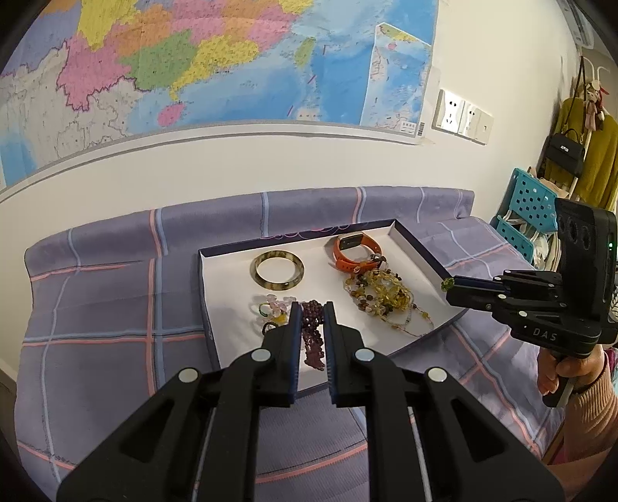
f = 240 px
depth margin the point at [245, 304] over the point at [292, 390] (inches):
7
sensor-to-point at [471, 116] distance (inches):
15
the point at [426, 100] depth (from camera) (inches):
13
